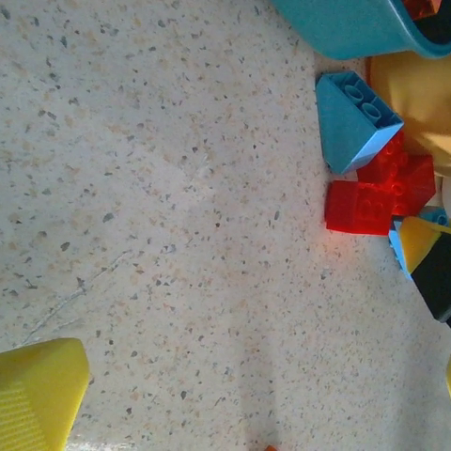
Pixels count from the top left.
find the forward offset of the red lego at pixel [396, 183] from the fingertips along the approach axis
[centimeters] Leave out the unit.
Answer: 17.1
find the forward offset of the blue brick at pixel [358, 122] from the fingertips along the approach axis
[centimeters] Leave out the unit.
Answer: 14.2
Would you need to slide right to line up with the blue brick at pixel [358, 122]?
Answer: yes
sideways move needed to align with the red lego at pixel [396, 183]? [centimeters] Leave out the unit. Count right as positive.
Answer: +8.8
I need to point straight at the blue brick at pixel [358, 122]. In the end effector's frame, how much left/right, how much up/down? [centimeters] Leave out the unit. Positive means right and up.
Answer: (+5.1, +3.1)
